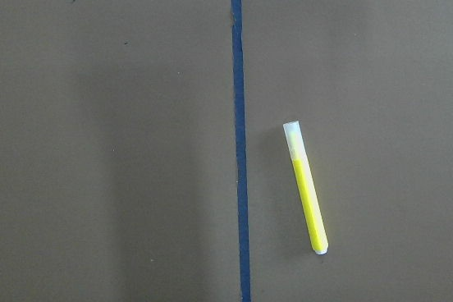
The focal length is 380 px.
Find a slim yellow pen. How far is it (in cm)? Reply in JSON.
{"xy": [305, 188], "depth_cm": 36.7}
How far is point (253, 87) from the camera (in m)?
0.373
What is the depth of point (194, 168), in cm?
37.6
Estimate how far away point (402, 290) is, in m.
0.382
